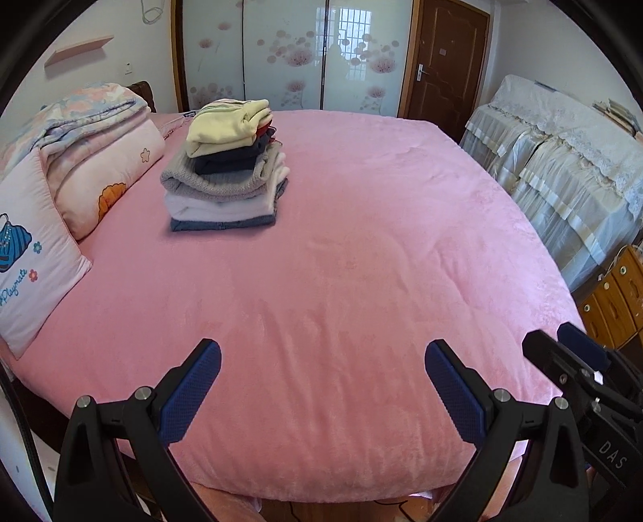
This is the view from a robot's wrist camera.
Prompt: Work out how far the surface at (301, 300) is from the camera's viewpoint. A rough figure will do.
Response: 42 centimeters

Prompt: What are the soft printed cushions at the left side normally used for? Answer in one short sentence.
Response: They are pillows, normally used to rest the head on.

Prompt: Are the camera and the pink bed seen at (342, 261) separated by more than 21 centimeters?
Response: yes

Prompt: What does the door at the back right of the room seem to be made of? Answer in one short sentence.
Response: The door seems to be made of dark brown wood.

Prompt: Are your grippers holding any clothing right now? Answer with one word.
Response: No

